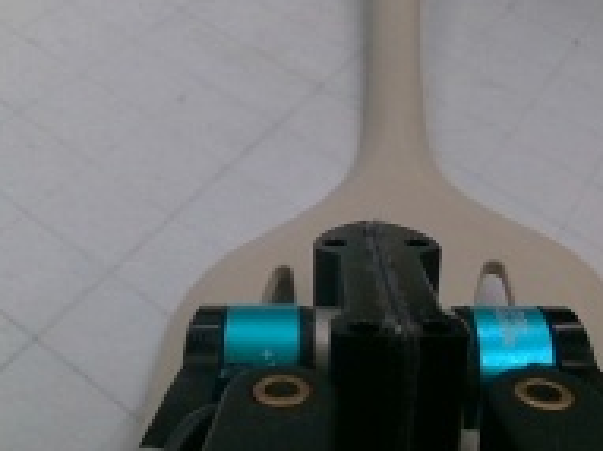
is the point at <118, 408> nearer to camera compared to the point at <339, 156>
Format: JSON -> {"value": true}
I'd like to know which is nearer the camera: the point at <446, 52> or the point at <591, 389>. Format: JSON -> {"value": "point at <591, 389>"}
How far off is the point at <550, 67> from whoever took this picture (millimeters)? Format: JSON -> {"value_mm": 210}
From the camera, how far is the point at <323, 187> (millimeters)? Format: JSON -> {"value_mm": 163}
